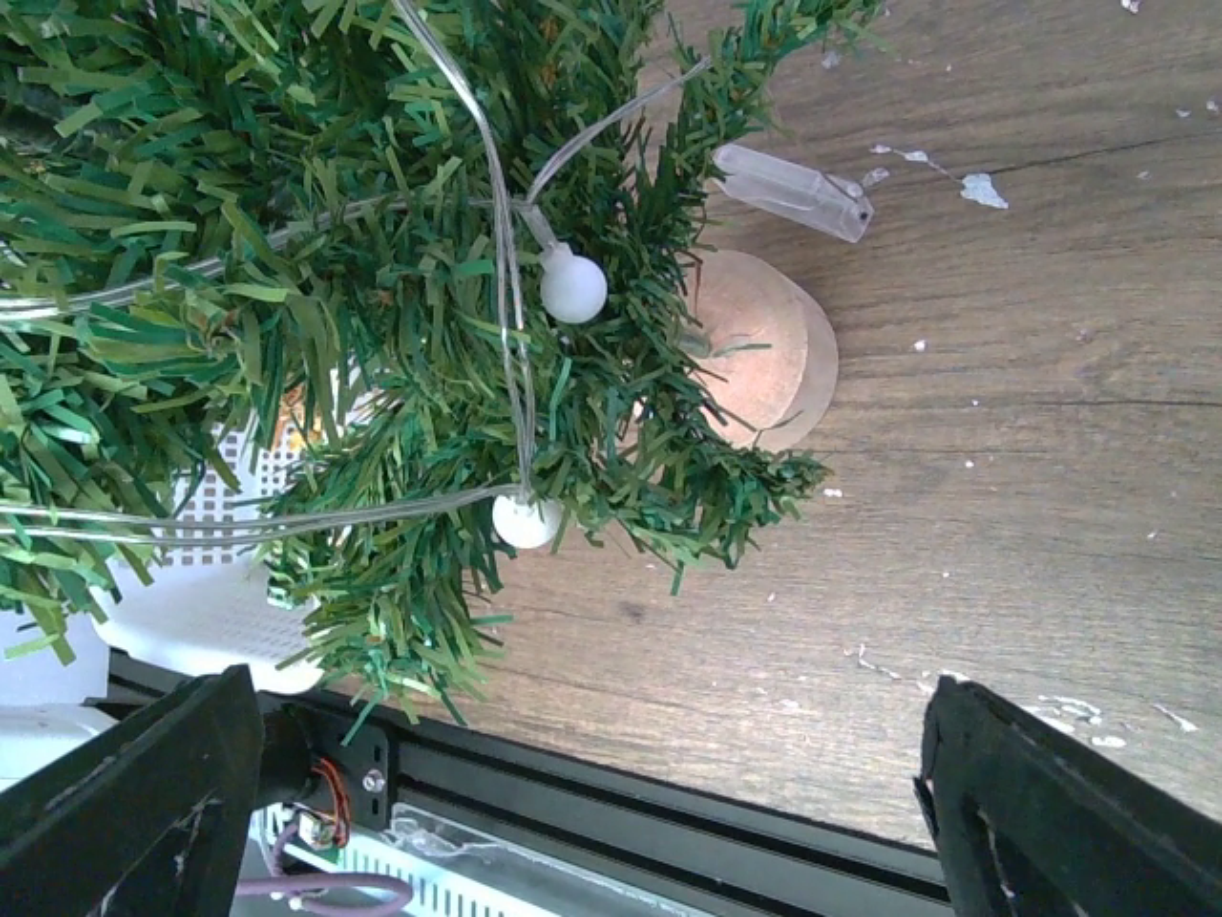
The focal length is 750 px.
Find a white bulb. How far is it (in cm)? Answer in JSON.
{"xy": [575, 281], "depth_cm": 17.1}
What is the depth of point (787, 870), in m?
0.359
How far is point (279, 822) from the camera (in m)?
0.568
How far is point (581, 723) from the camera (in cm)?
42.7
